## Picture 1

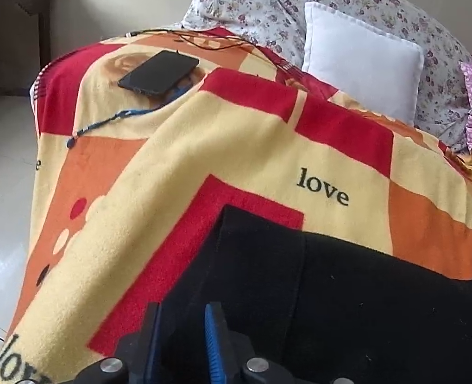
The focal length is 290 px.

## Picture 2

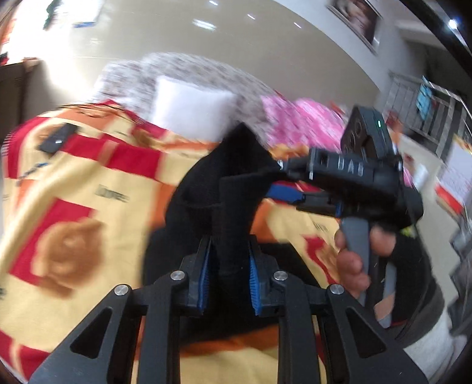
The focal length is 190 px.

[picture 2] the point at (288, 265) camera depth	264 mm.
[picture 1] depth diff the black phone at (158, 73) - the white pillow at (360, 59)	-280 mm.
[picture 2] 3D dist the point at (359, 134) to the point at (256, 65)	1309 mm.
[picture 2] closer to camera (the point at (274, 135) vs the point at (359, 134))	The point at (359, 134).
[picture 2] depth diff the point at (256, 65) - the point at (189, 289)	1061 mm.
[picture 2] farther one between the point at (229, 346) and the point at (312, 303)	The point at (229, 346).
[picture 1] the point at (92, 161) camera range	377 mm.
